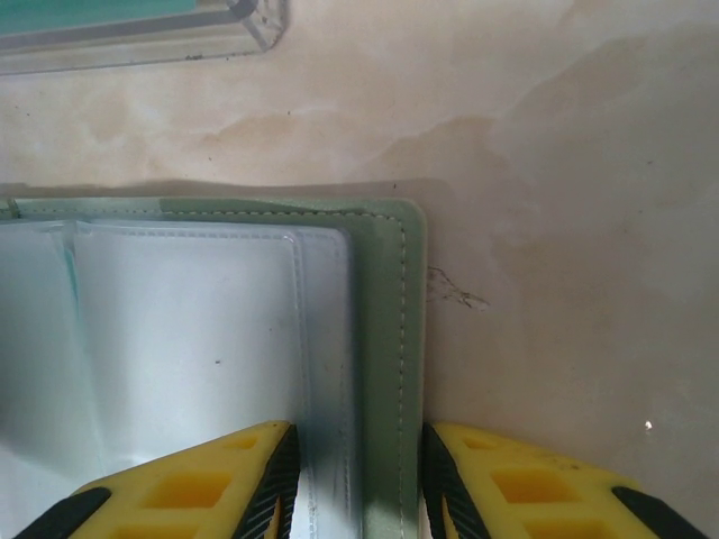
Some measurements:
The scene depth at the surface at (x=294, y=33) is eight centimetres.
The z-distance from the camera to the surface at (x=25, y=502) is thirteen centimetres.
The camera sees the surface at (x=154, y=177) at a depth of ten centimetres.
Relative to the camera, the surface at (x=509, y=349) sits at a depth of eight centimetres.
From the surface at (x=509, y=349) to the surface at (x=699, y=80) it is five centimetres.
The estimated depth of the surface at (x=564, y=103) from the camera is seven centimetres.
Along the camera's viewing axis, the surface at (x=643, y=165) is seven centimetres out.
